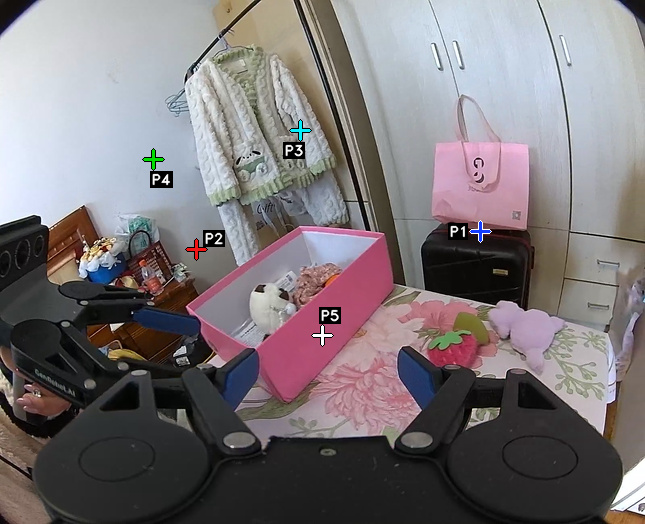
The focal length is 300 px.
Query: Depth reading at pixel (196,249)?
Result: 161.3 cm
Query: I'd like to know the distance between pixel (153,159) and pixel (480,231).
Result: 156.4 cm
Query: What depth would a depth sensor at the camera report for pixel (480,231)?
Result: 86.0 cm
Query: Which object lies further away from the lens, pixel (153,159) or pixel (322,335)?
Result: Pixel (153,159)
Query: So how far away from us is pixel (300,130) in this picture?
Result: 112.8 cm
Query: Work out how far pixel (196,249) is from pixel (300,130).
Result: 91.6 cm
